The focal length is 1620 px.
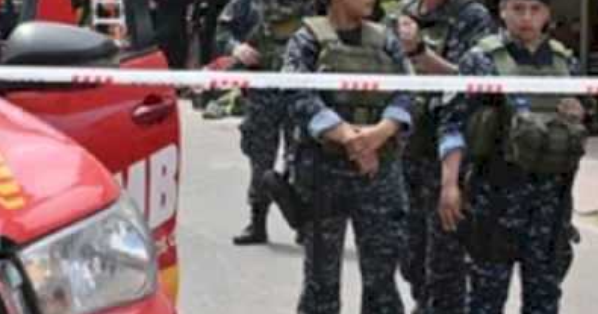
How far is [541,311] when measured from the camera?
601cm

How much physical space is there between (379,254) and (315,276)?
9.7 inches

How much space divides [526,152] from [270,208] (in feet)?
15.3

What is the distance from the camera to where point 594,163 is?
13.1 metres

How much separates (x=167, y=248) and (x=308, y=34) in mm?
947

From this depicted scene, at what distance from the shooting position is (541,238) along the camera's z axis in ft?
19.5

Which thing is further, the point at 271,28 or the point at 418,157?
the point at 271,28

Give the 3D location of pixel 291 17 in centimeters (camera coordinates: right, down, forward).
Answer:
(-4, -76, 884)

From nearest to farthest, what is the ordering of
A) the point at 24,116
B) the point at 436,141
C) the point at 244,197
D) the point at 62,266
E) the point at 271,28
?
the point at 62,266 → the point at 24,116 → the point at 436,141 → the point at 271,28 → the point at 244,197

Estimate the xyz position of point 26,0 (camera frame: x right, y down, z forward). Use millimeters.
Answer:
(-1083, -620, 6400)

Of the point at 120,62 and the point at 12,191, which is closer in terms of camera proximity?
the point at 12,191

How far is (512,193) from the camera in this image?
5.94 meters

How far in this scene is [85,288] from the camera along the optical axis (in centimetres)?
318

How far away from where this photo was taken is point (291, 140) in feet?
21.1

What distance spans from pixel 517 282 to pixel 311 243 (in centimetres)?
281

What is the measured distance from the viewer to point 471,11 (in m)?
6.79

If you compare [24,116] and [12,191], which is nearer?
[12,191]

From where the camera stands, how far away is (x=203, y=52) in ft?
66.7

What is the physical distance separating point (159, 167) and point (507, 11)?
141 cm

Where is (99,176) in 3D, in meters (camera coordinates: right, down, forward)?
(-0.43, 0.04, 3.50)

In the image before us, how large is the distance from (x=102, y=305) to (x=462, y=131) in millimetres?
2948

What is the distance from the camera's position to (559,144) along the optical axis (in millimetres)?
5747

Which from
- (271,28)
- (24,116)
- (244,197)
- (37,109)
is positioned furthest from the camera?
(244,197)
